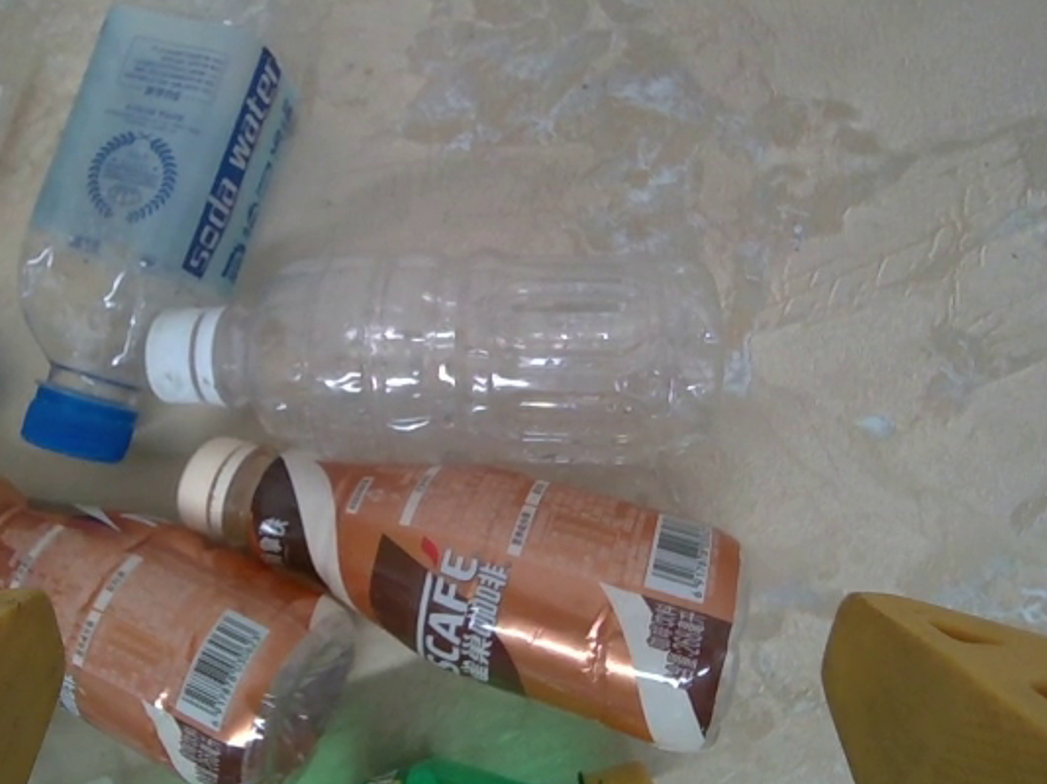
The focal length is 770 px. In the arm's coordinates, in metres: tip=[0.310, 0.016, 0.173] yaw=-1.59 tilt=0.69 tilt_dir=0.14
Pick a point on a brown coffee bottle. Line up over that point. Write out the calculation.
Brown coffee bottle: at (500, 600)
Going straight down, the gripper lands at: (498, 569)
Gap right in the picture ≈ 0.000 m
Gap up in the picture ≈ -0.008 m
Picture right, in the arm's axes = (cos(yaw), sin(yaw)) = (cos(-1.59), sin(-1.59)) = (-0.019, -1.000)
Picture up, in the arm's axes = (-sin(yaw), cos(yaw)) = (1.000, -0.019)
Move = gap right × picture right + gap up × picture up = 0.000 × (-0.019, -1.000) + (-0.008) × (1.000, -0.019) = (-0.008, 0.000) m
Goal = tip + move = (0.310, 0.016) + (-0.008, 0.000) = (0.302, 0.016) m
Distance to move = √((-0.008)² + 0.000²) = 0.008 m
Lined up already (within 0.02 m)? 0.008 < 0.02, so yes
